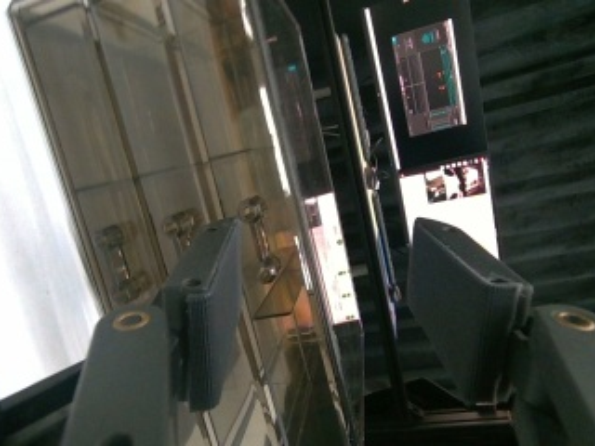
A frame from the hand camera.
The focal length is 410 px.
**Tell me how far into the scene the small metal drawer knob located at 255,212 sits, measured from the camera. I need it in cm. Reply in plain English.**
About 16.8 cm from the camera.

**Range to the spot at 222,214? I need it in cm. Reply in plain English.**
I'd estimate 17.0 cm.

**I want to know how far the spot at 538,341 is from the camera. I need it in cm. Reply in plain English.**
Roughly 6.4 cm from the viewpoint.

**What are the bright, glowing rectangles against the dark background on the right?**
Lit display screens

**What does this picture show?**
A robot gripper's two dark fingers are in front of a see-through, smoky drawer box with small knobs, with lit screens and a dark ridged surface in the background.

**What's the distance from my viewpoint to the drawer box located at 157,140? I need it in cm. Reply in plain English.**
16.9 cm, roughly.

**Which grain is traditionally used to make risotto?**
Rice

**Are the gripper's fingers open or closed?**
The gripper's fingers are open, with a gap between them.

